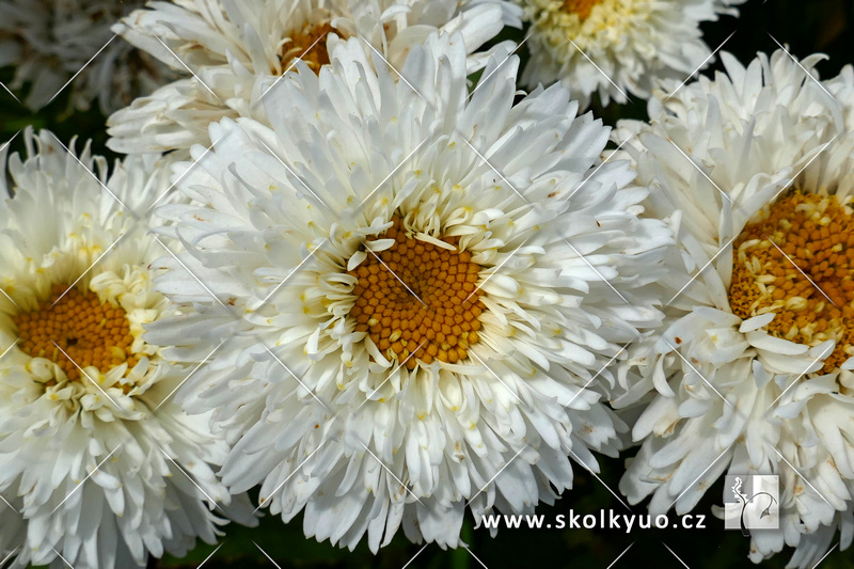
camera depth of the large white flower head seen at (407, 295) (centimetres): 17.9
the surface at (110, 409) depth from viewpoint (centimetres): 18.5
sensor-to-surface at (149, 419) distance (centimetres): 18.8
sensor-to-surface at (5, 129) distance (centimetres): 21.7
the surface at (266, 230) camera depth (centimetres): 16.3
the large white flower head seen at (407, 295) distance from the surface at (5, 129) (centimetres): 10.2
